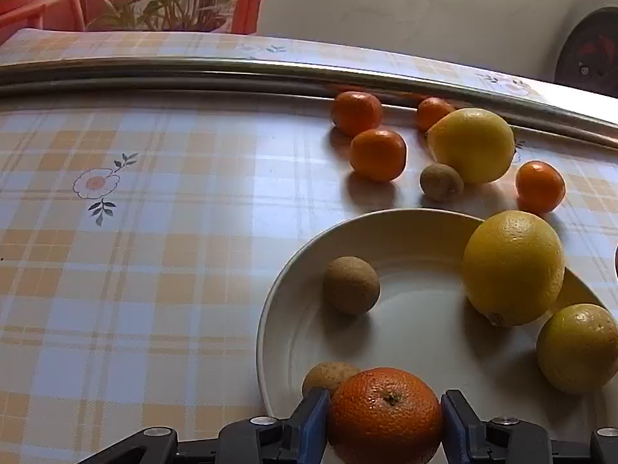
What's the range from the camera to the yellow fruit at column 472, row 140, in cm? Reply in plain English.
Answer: The yellow fruit at column 472, row 140 has a depth from the camera of 31.9 cm.
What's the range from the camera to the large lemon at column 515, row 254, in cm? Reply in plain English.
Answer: The large lemon at column 515, row 254 has a depth from the camera of 23.1 cm.
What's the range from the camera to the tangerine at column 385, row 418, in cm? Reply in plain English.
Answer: The tangerine at column 385, row 418 has a depth from the camera of 12.7 cm.
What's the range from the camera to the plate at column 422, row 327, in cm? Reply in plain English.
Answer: The plate at column 422, row 327 has a depth from the camera of 24.7 cm.
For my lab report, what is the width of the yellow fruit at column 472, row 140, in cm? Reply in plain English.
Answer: The width across the yellow fruit at column 472, row 140 works out to 5.9 cm.
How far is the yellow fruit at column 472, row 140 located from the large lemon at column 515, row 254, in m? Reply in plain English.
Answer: The straight-line distance between the yellow fruit at column 472, row 140 and the large lemon at column 515, row 254 is 0.122 m.
